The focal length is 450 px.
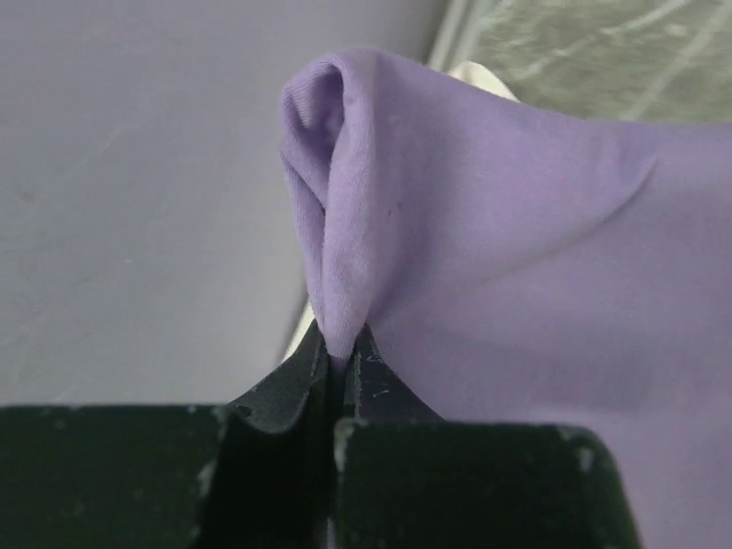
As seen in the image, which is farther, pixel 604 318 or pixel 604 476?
pixel 604 318

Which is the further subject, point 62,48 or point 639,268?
point 639,268

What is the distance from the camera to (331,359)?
107 mm

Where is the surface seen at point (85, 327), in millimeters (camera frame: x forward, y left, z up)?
(209, 132, -24)

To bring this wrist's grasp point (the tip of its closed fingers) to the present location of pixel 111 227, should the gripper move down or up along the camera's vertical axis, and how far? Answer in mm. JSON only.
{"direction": "up", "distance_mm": 40}

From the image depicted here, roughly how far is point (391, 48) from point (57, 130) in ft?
0.676

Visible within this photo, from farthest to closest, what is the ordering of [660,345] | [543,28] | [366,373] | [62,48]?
1. [543,28]
2. [660,345]
3. [62,48]
4. [366,373]

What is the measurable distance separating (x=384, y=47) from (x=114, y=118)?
17.7 centimetres

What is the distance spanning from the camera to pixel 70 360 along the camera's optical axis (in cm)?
21.1

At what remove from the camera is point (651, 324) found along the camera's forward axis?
0.191m

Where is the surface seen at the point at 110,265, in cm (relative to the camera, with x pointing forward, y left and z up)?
(20.7, 11.8, 0.5)

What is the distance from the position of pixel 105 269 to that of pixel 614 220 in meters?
0.233

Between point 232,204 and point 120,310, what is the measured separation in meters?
0.079

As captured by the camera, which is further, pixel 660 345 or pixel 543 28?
pixel 543 28

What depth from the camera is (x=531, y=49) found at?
0.835 ft

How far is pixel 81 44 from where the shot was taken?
6.40 inches

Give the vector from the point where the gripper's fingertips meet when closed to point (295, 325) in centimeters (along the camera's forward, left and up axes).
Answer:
(19.1, 4.6, -1.9)

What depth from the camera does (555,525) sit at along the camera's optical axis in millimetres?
29

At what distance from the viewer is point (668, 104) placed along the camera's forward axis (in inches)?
8.62

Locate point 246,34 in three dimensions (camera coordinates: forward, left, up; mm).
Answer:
(211, 56, 115)

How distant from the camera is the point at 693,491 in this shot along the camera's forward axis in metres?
0.174

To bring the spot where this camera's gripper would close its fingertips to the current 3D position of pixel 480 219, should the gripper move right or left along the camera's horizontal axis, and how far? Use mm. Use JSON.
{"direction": "right", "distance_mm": 53}

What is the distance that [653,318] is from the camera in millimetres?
191

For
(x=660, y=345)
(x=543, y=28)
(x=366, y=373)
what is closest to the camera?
(x=366, y=373)

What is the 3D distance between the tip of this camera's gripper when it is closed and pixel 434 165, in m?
0.070

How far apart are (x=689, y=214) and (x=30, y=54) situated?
26.6cm

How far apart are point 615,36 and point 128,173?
0.251 meters
